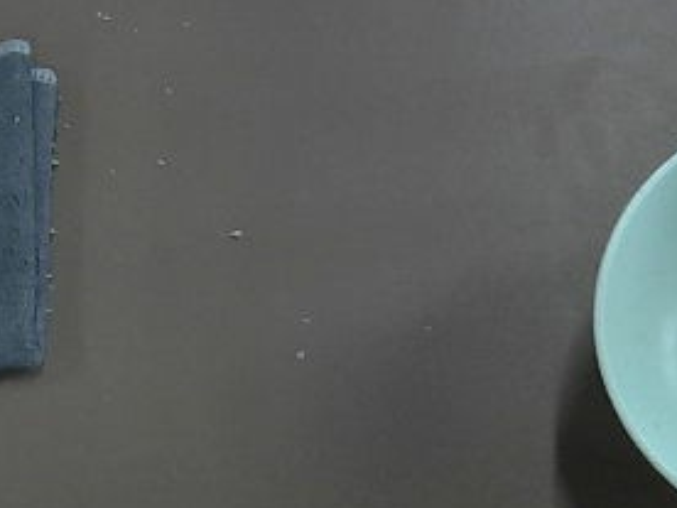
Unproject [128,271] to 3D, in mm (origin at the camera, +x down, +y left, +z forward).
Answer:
(7, 78, 426)

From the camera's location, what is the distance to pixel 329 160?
43.0cm

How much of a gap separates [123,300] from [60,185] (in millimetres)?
53

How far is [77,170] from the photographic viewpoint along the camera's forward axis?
44.1cm

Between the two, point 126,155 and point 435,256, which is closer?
point 435,256

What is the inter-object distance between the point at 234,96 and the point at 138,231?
63mm

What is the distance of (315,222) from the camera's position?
42.3 cm

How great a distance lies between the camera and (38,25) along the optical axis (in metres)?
0.463

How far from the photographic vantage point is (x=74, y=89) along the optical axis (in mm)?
452

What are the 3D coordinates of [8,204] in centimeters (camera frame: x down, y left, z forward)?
(-1.8, 12.2, 42.9)

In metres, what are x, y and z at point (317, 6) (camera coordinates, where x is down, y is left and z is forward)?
(-0.094, 0.008, 0.450)

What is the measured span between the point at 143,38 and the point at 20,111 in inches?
2.19

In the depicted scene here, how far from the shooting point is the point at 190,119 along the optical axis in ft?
1.451

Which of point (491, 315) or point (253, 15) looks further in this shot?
point (253, 15)

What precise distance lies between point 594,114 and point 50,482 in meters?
0.239

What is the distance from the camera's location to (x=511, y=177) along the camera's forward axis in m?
0.419

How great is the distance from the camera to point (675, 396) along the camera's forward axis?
1.223ft

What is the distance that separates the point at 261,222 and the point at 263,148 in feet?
0.095

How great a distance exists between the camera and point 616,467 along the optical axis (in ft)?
1.253

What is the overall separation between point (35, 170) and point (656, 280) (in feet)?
0.754
